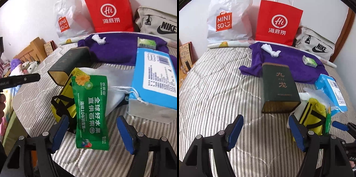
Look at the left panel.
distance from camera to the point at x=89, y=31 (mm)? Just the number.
466

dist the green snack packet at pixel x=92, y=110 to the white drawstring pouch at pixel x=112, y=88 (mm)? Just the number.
49

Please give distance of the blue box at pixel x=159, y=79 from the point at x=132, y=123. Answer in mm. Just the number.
88

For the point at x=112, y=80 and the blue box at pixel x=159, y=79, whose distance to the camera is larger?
point at x=112, y=80

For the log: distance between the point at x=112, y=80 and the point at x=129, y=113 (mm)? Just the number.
65

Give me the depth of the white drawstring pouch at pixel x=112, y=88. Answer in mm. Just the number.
138

